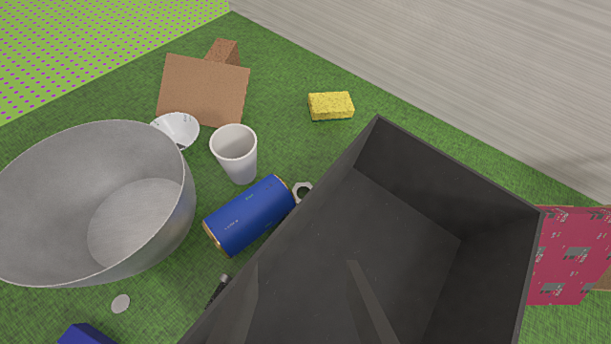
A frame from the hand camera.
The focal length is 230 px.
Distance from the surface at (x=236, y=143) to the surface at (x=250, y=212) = 5 in
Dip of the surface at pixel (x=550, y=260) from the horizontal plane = 54°
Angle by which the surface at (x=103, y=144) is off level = 82°
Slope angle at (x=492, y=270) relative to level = 90°
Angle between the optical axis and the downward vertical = 30°
